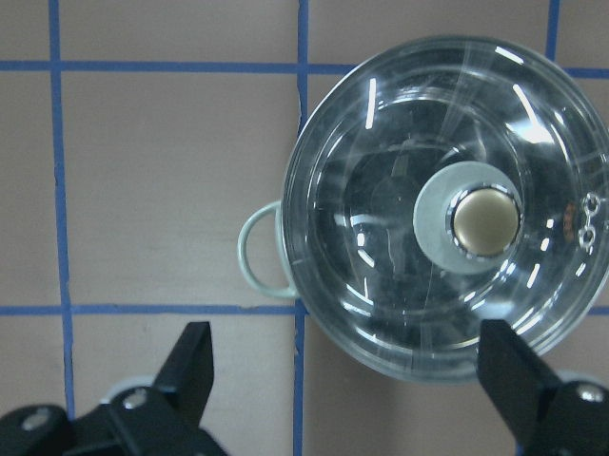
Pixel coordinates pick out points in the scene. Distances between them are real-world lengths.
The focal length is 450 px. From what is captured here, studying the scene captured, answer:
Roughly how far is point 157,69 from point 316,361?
331 mm

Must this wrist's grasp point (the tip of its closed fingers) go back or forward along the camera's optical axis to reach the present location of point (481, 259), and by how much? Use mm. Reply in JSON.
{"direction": "forward", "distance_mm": 105}

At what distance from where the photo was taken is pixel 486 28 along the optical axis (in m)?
0.427

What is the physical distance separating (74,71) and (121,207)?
136mm

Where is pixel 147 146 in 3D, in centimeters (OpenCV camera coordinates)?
(-16.0, -7.8, 43.4)

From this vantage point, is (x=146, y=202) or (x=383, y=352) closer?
(x=383, y=352)

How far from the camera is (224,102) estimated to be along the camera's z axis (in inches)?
16.96

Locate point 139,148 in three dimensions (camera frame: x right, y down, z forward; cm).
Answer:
(-16.9, -7.6, 43.4)

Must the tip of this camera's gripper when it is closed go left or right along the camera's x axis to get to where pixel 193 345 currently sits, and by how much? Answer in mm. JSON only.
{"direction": "left", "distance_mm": 45}

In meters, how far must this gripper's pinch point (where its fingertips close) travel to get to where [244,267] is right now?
0.184

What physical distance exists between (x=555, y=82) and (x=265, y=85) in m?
0.249

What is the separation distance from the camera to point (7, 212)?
0.438 meters

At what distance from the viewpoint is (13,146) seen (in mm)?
431

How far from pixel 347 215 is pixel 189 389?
0.908 feet

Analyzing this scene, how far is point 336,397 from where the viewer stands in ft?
1.536

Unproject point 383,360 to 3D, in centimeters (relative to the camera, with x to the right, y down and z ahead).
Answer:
(5.3, 9.9, 32.8)

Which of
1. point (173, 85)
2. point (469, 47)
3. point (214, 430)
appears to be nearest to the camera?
point (469, 47)

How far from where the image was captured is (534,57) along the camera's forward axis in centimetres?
29.2

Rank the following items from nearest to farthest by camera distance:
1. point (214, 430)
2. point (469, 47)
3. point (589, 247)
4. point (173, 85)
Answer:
1. point (469, 47)
2. point (589, 247)
3. point (173, 85)
4. point (214, 430)

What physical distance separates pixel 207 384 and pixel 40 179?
38.9 centimetres

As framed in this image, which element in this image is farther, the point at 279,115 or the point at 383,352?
the point at 279,115

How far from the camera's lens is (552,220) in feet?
1.122

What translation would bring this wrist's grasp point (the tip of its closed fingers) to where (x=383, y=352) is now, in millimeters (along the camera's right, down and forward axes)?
(42, 55, 170)

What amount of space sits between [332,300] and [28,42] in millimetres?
378

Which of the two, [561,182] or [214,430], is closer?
[561,182]

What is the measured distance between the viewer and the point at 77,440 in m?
0.095

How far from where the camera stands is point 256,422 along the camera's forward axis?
46.9cm
